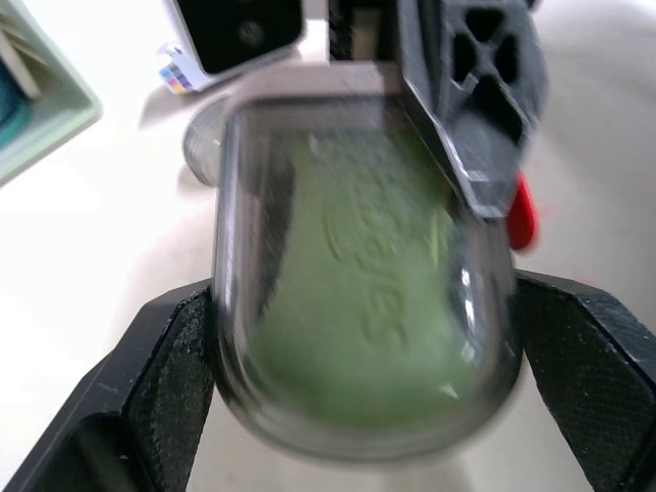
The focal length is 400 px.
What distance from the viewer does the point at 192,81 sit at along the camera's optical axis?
31.3 cm

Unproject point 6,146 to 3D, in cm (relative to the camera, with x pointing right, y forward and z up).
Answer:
(-32.6, 39.7, 10.0)

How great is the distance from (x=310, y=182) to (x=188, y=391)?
0.151 feet

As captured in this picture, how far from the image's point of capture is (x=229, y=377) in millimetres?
79

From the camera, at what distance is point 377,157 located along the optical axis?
3.13 inches

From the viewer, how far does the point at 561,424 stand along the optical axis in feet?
0.255

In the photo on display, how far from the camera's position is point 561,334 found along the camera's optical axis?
0.076 metres

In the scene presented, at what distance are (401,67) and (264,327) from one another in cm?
5.8

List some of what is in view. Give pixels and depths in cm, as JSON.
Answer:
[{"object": "green soap bar", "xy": [370, 309], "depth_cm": 7.7}]

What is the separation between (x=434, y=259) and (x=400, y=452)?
37mm

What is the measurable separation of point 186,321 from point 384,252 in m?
0.040

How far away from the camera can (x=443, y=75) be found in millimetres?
75

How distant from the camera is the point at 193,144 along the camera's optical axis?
268 millimetres

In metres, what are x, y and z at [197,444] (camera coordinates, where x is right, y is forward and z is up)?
(-0.026, 0.077, -0.038)

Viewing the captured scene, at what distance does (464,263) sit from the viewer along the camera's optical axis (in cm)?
7.8
